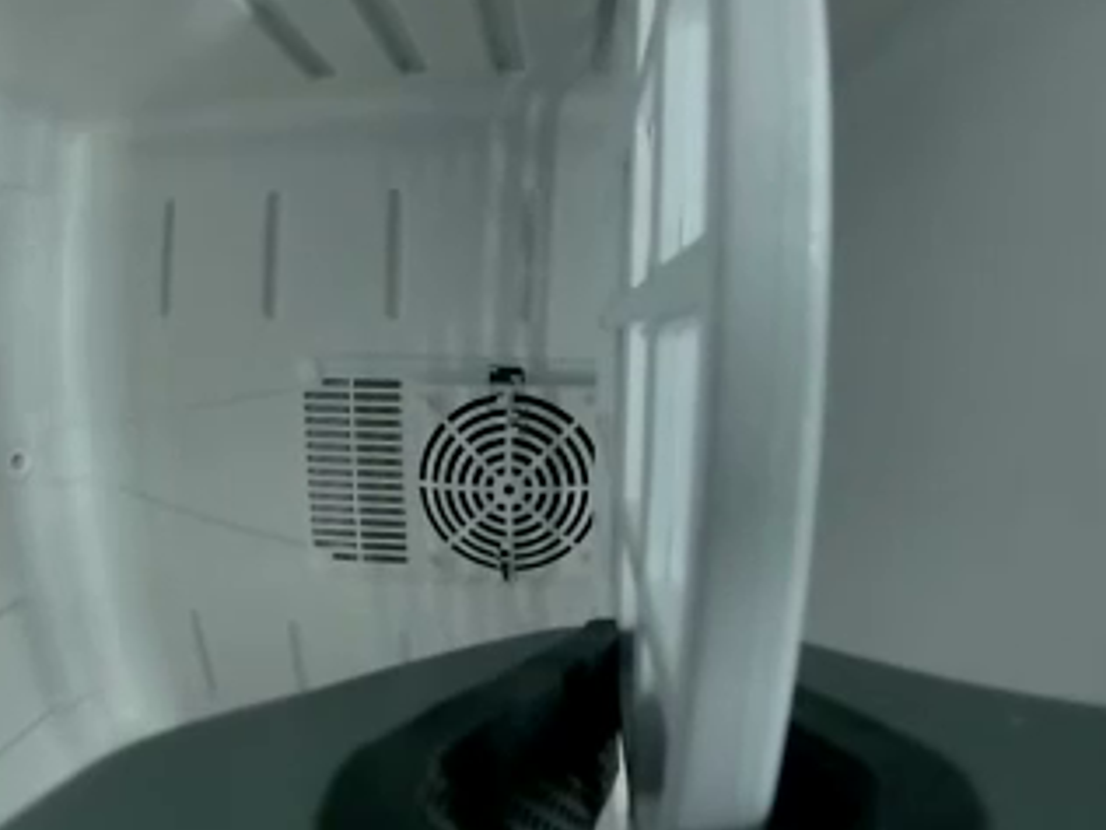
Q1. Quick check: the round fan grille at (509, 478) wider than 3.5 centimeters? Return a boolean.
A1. true

